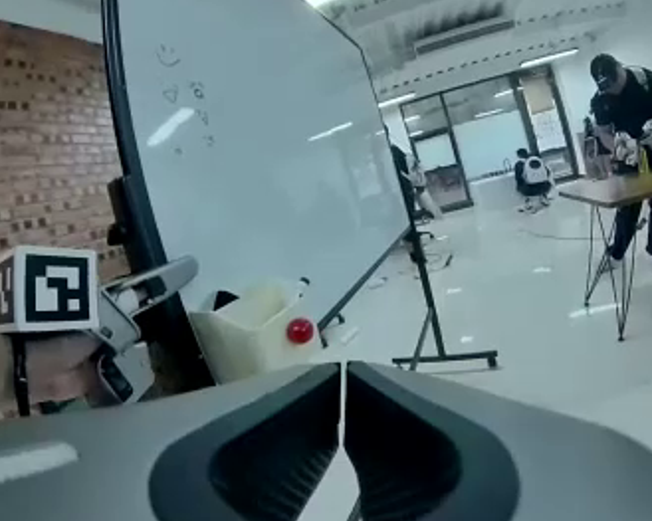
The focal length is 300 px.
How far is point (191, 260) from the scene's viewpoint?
300mm

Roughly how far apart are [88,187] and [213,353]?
160.8 cm

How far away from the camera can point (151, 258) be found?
0.937ft

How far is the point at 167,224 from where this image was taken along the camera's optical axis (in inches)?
11.91

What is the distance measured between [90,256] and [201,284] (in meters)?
0.134

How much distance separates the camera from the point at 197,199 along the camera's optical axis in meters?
0.334

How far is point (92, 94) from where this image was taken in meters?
1.270

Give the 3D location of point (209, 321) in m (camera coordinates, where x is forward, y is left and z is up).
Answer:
(0.289, 0.115, -0.062)

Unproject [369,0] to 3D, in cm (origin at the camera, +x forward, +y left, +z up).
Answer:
(212.3, -35.9, 237.0)

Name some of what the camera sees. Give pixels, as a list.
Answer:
- whiteboard [234,98]

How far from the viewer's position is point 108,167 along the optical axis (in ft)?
4.577

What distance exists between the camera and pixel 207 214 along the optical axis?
1.130 feet

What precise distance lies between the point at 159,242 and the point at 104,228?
4.935 ft

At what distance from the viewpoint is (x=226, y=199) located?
1.218ft

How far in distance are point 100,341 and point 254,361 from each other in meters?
0.134
